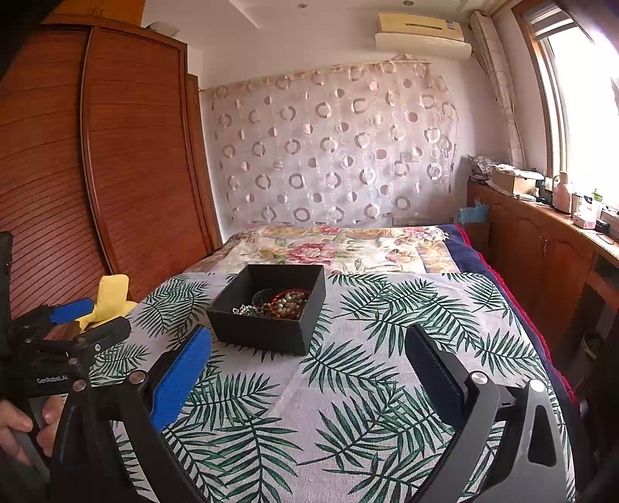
does the camera sit more than 41 inches from the surface at <201, 286> No.
Determine whether the surface at <175, 258> is located at a distance greater than 30 inches from the camera. Yes.
Find the distance between the surface at <371, 446> and the surface at <201, 286>. I need it in inches. 16.5 inches.
What's the length of the vector from the surface at <255, 259> to the surface at <403, 262>, in inches? 29.0 inches.
How much distance separates the camera from the surface at <371, 446>, in inches? 6.1 inches.
How far into the scene is the surface at <389, 241>, counting from the camera, in inches? 50.2 inches.
Depth of the surface at <403, 262> from the viewer, in inches? 40.6 inches.
